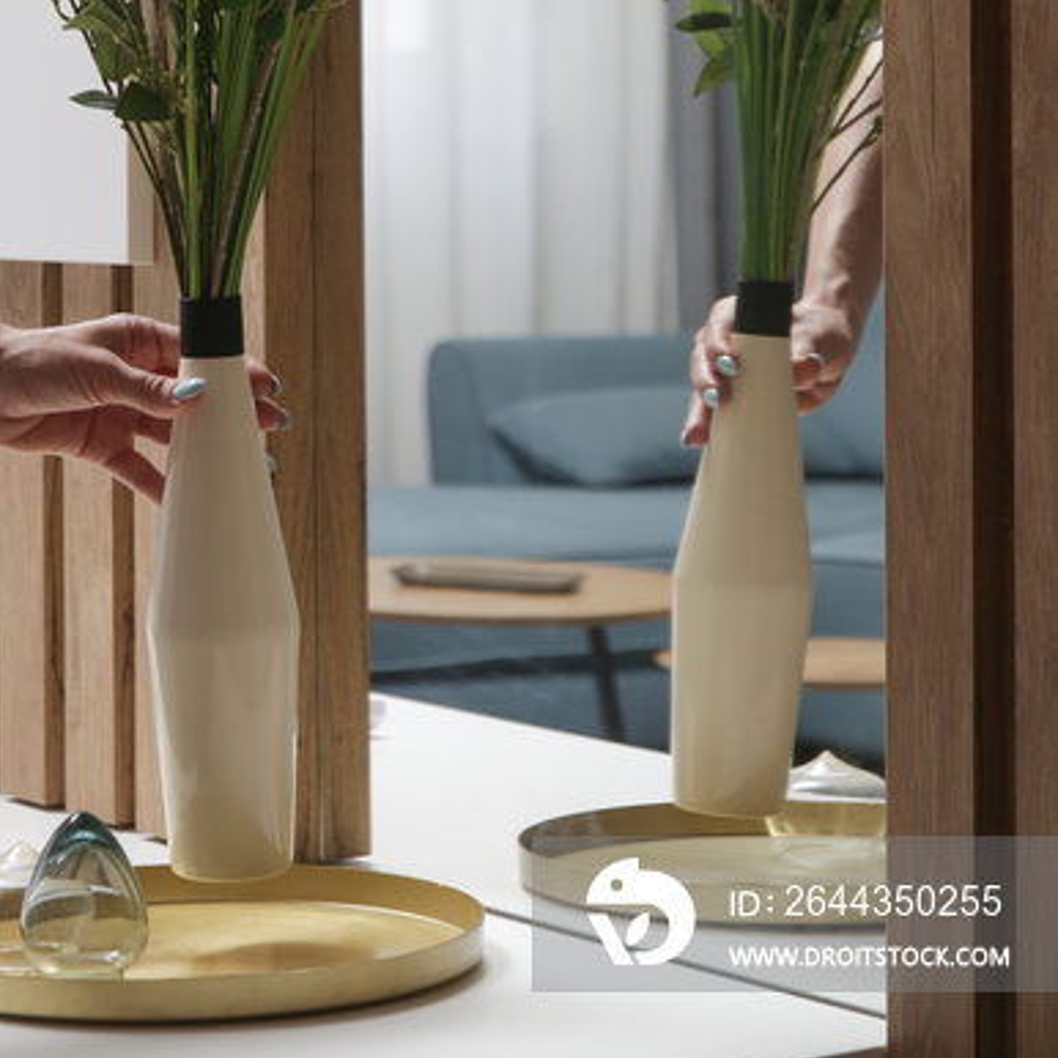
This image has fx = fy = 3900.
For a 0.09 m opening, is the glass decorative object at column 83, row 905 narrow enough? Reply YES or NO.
YES
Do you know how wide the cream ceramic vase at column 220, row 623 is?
Roughly 0.07 m.
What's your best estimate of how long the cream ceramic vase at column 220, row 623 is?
I'd say 0.29 m.
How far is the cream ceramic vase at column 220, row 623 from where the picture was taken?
Estimated at 1.92 m.
